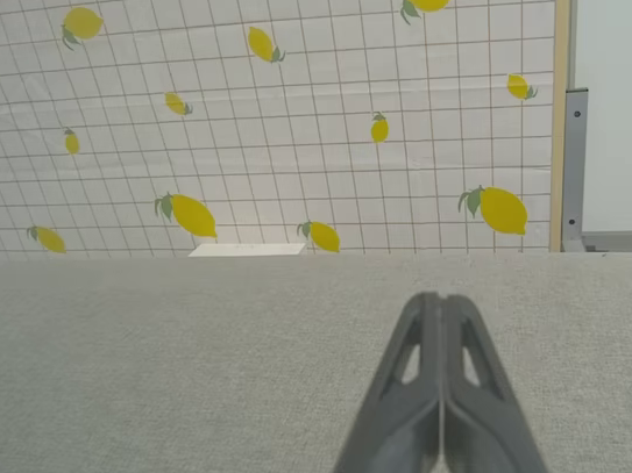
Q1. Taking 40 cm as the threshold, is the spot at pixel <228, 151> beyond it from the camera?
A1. Yes.

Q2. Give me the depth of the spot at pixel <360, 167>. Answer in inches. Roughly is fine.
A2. 40 in.

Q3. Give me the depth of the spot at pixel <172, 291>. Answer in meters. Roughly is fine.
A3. 0.50 m.

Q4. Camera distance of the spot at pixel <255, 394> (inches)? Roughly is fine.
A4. 14 in.

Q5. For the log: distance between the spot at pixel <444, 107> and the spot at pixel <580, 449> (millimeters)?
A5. 727 mm.

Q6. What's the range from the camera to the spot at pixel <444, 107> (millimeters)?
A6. 916 mm.

